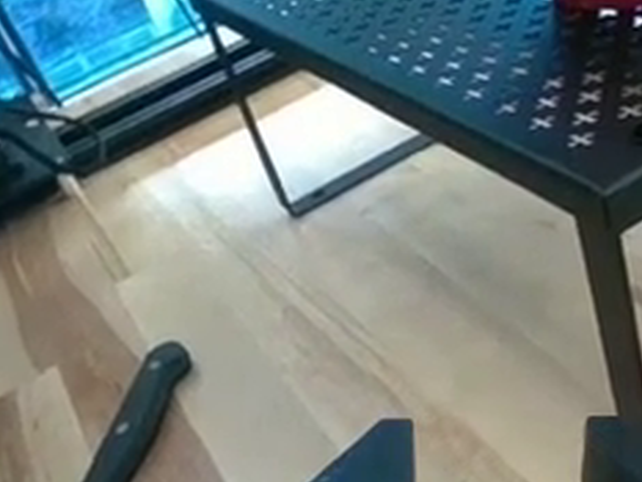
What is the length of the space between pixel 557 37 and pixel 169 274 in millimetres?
307

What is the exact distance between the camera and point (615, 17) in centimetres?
26.7

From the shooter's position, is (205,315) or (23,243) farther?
(23,243)

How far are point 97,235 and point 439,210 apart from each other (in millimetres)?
236

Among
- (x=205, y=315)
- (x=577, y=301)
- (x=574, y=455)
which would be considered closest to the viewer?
(x=574, y=455)

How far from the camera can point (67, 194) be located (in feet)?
2.16

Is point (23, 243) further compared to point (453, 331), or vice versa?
point (23, 243)

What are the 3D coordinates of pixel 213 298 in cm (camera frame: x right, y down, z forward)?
(-5.5, 3.1, 48.1)

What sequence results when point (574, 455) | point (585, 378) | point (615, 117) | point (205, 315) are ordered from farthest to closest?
point (205, 315) → point (585, 378) → point (574, 455) → point (615, 117)

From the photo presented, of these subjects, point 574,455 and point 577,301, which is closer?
point 574,455

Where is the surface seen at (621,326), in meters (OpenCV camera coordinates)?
(0.076, 0.022, 0.219)

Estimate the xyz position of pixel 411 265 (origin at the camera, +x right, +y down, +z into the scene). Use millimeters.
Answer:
(46, 13, 442)

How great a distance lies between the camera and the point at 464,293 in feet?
1.35

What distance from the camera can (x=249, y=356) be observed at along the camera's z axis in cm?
42.8

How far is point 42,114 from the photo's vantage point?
28.11 inches

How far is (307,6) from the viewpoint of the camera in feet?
1.23

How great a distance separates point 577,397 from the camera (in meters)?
0.33

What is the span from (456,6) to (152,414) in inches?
8.56

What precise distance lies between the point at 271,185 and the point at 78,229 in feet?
0.45

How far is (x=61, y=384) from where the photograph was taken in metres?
0.46

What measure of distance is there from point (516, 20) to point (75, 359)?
299 millimetres

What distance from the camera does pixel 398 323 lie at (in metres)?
0.41

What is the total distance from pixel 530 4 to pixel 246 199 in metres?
0.29
